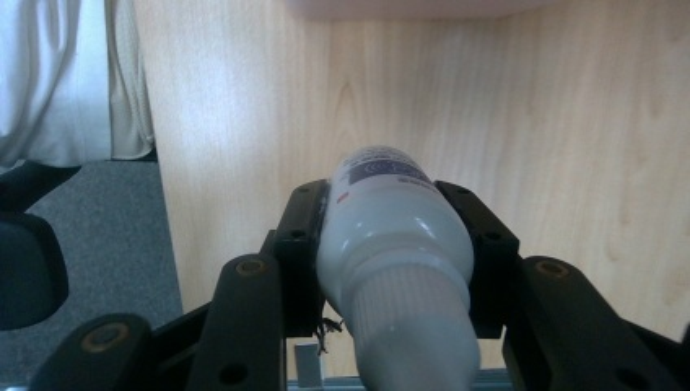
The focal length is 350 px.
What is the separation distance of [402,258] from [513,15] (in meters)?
0.23

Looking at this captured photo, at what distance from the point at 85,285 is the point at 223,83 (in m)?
0.98

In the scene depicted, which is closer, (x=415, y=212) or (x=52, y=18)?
(x=415, y=212)

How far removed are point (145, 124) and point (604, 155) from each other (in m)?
0.35

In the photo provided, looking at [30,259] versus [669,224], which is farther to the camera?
[669,224]

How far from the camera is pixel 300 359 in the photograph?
0.961 ft

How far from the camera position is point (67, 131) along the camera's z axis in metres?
0.27

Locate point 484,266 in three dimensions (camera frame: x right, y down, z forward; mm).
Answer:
(30, 15, 75)

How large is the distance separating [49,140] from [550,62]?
1.235ft

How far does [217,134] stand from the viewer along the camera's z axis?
0.23m

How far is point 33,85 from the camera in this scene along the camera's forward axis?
237 millimetres

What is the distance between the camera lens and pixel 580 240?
0.28 metres

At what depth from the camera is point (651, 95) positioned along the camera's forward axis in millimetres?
246

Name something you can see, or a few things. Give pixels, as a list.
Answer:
- white bottle (391, 245)

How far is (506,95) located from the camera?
0.24m

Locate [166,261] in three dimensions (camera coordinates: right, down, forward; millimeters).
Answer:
(-461, 170, 918)

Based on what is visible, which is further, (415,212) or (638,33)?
(638,33)

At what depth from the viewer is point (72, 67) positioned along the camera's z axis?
0.24 m
